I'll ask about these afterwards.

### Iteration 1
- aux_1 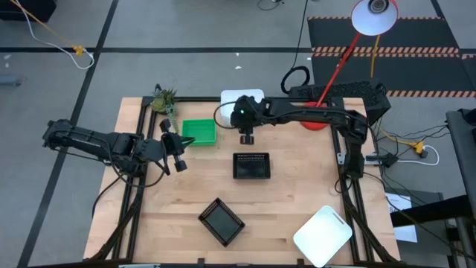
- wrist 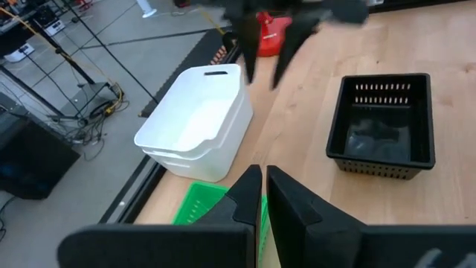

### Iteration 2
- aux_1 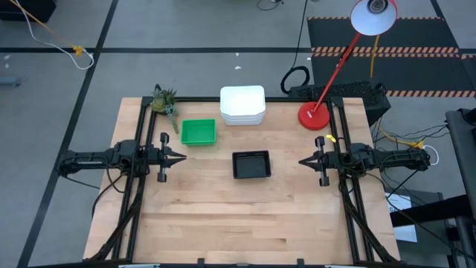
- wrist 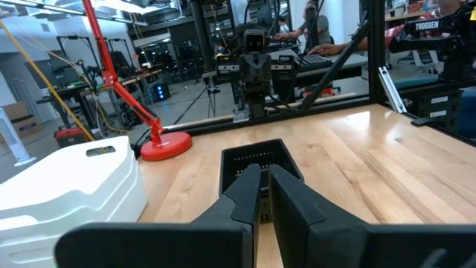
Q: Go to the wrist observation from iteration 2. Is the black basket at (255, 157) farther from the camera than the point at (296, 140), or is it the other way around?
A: The point at (296, 140)
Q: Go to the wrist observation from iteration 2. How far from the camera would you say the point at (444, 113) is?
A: 72.7 centimeters
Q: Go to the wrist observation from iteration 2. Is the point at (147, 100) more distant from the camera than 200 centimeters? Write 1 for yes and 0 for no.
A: 1
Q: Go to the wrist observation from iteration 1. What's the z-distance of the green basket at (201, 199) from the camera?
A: 34.2 centimeters
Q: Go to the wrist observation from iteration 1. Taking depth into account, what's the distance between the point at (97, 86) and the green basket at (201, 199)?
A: 270.4 centimeters
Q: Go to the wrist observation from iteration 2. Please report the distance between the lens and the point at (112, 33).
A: 430.8 centimeters
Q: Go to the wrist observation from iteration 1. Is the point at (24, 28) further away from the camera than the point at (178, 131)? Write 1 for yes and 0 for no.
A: 1
